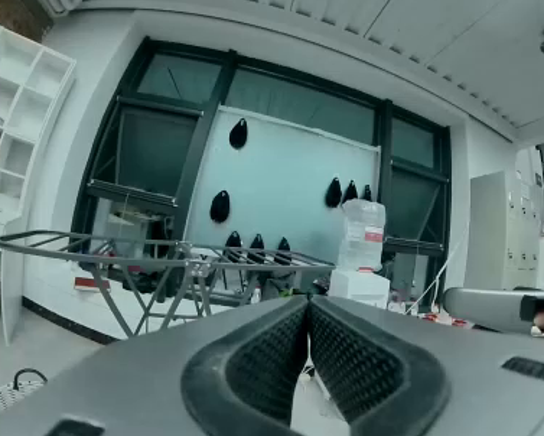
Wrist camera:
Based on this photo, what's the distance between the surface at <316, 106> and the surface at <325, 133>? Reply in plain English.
Taking depth into account, the surface at <316, 106> and the surface at <325, 133> are 0.36 m apart.

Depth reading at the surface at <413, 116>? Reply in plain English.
The surface at <413, 116> is at a depth of 2.00 m.

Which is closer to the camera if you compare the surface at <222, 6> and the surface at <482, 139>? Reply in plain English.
Of the surface at <482, 139> and the surface at <222, 6>, the one nearer the lens is the surface at <222, 6>.

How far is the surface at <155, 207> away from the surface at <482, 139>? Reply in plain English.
The surface at <155, 207> and the surface at <482, 139> sit about 3.47 m from each other.

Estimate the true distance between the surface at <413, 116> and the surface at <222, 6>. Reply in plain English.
Going straight from the surface at <413, 116> to the surface at <222, 6> covers 2.28 m.

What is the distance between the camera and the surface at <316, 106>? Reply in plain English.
The surface at <316, 106> appears at a camera distance of 1.97 m.

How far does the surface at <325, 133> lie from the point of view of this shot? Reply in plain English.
The surface at <325, 133> appears at a camera distance of 1.87 m.

